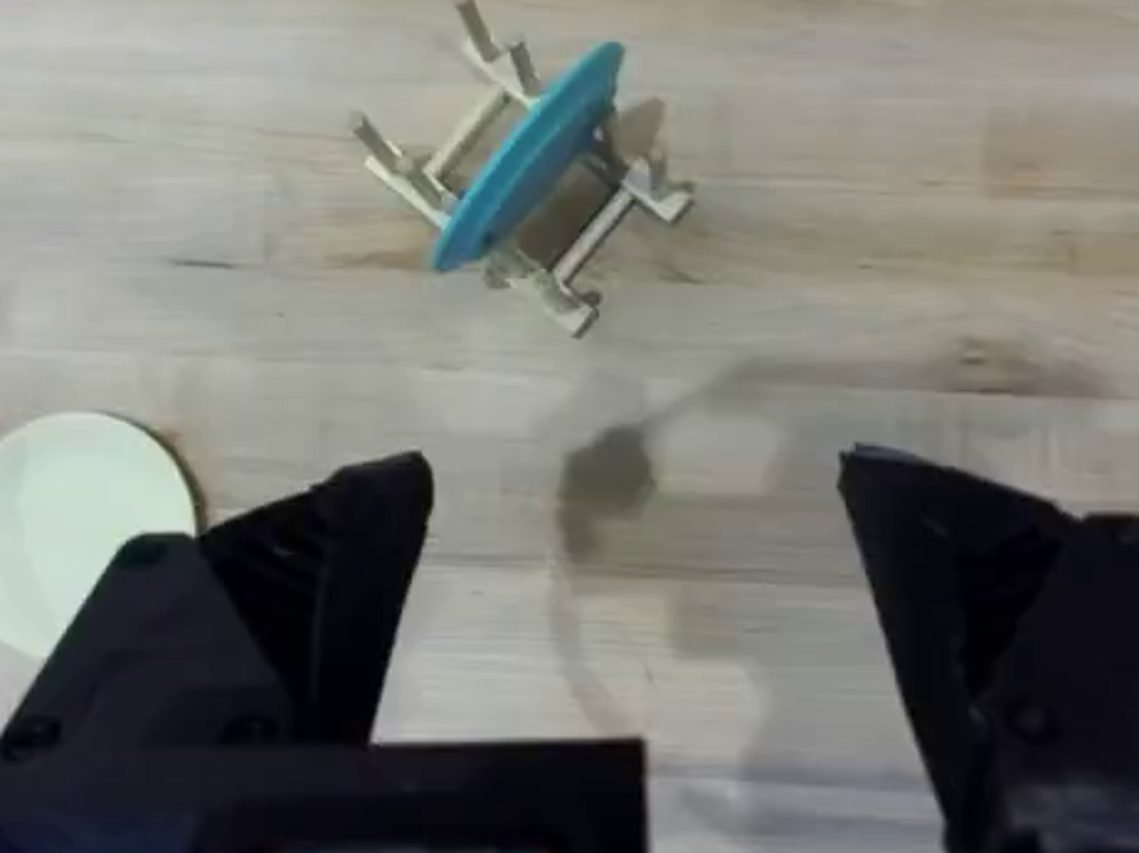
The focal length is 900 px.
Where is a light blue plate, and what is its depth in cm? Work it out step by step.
Position in the image: (551, 136)
Edges: (432, 265), (619, 65)
Size in the image = √((619 − 432)² + (265 − 65)²) = 274 px
True size ≈ 10.0 cm
Distance from the camera = focal length × true size / size in the image = 900 × 10.0 / 274 = 32.8 cm
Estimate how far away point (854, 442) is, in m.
0.410
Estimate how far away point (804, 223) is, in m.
0.417
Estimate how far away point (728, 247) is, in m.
0.418
